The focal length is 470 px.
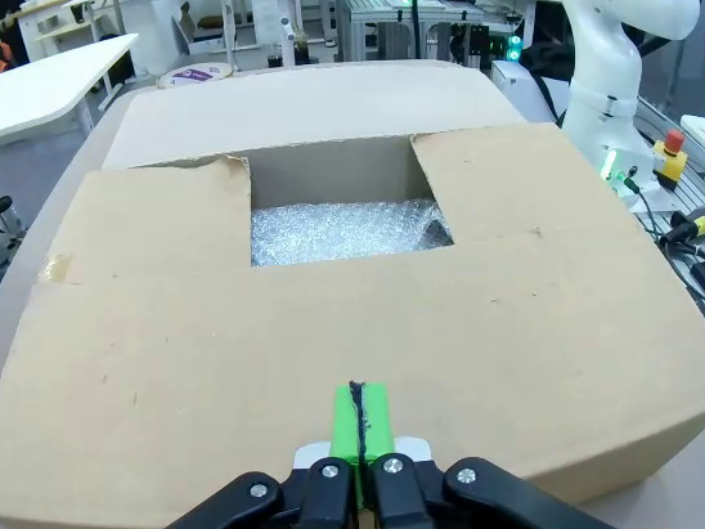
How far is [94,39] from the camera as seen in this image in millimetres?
2930

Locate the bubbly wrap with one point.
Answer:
(345,232)

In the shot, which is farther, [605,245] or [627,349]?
[605,245]

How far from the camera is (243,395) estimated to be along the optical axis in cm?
16.8

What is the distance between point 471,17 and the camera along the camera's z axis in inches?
72.32

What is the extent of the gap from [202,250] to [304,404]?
119mm

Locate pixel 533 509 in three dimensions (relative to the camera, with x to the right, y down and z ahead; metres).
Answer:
(0.038, 0.050, 0.083)

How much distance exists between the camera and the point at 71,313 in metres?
0.200

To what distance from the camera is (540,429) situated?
0.515ft

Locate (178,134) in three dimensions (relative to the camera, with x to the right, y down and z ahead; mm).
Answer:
(-135, -103, 337)

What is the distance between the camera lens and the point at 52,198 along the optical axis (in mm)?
468

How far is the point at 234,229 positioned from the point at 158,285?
0.197ft

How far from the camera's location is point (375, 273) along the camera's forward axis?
0.221 m

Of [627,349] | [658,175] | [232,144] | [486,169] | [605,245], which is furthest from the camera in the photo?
[658,175]

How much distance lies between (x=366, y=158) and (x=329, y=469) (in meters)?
0.268

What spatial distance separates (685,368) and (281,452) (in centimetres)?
18.2

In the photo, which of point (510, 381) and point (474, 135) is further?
point (474, 135)

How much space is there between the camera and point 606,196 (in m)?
0.269
